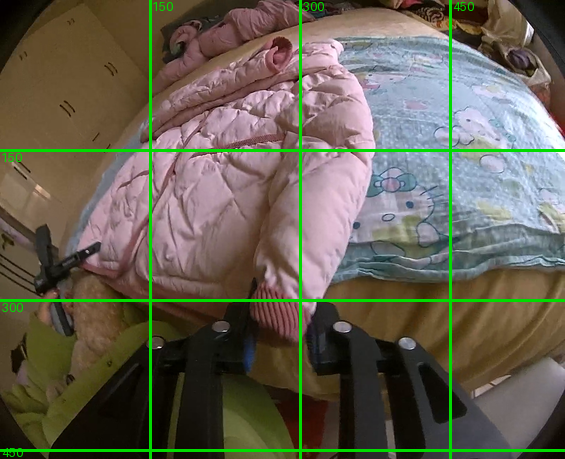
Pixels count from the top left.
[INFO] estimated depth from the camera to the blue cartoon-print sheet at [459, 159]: 15.1 centimeters
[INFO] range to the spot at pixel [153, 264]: 20.4 centimeters
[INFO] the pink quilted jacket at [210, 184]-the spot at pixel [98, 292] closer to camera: the pink quilted jacket at [210, 184]
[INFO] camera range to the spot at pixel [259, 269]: 9.7 centimeters
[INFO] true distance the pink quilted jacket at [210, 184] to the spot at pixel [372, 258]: 17.1 centimeters
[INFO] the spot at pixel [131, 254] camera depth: 23.8 centimeters
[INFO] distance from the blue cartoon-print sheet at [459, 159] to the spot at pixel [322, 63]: 26.9 centimeters
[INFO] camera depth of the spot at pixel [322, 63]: 28.0 centimeters
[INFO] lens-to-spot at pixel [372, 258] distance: 15.0 centimeters
